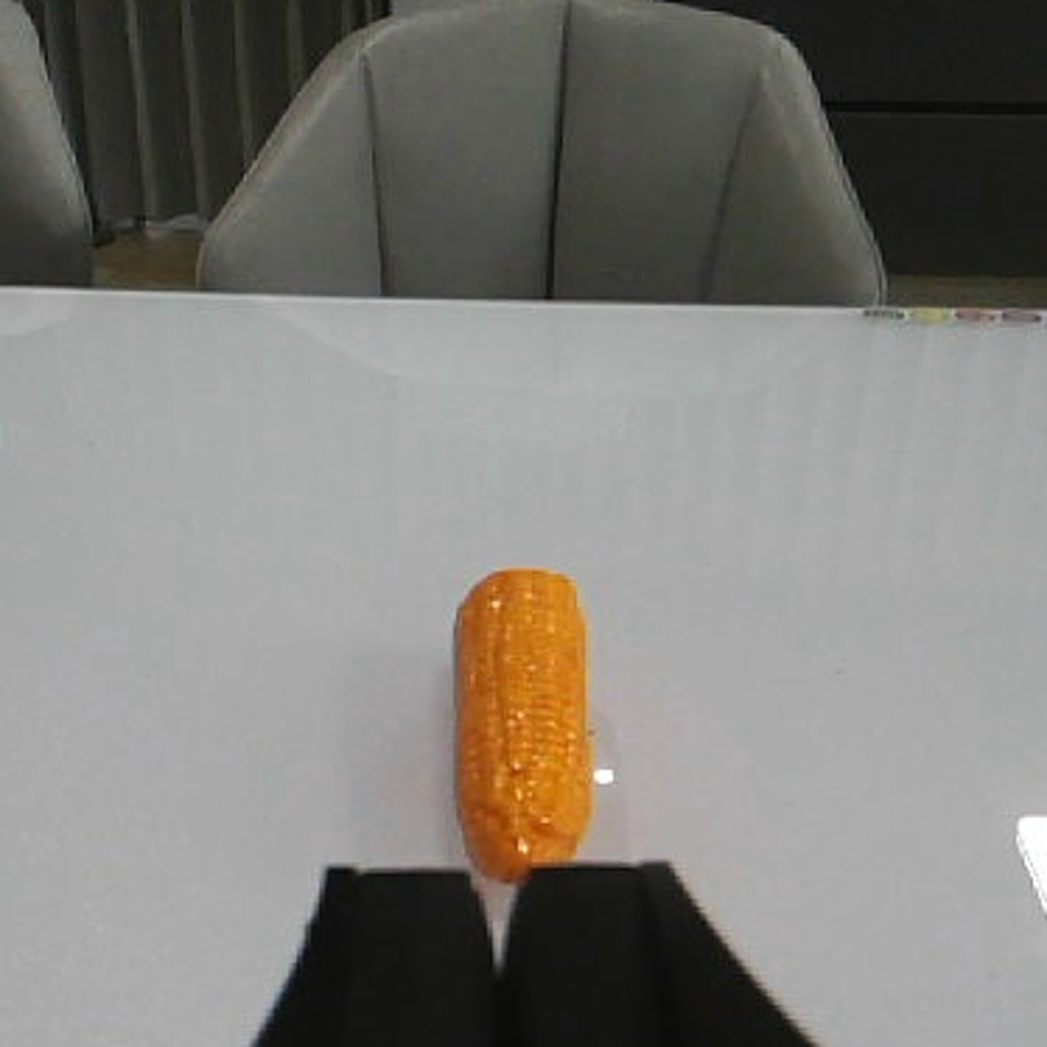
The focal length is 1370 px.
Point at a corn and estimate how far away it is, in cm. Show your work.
Location: (522, 720)
Edge pixels: (457, 726), (592, 726)
Apparent size = 592 - 457 = 135 px
Actual size: about 4.0 cm
Depth = focal length * actual size / apparent size = 1370 * 4.0 / 135 = 40.6 cm
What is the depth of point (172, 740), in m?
0.450
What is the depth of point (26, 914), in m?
0.377
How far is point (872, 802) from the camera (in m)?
0.426
